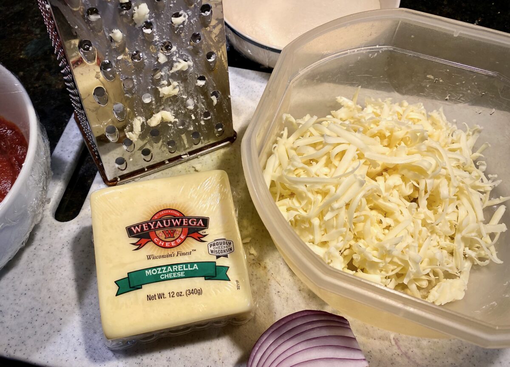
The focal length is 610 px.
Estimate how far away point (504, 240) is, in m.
0.39
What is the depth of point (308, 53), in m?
0.41
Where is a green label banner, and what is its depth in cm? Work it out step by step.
Pixel: (171, 274)
Endpoints: (115, 282), (227, 267)
Size in the image = √((227 − 115)² + (282 − 267)²) = 113 px
Physical size ≈ 6.7 cm
Depth = focal length × physical size / size in the image = 610 × 6.7 / 113 = 36.2 cm
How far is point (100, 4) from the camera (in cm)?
32.1
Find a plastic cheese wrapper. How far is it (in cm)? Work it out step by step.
Pixel: (168, 258)
Endpoints: (154, 339), (183, 175)
Size in the image = √((183 − 154)² + (339 − 175)²) = 167 px
Physical size ≈ 10.0 cm
Depth = focal length × physical size / size in the image = 610 × 10.0 / 167 = 36.5 cm
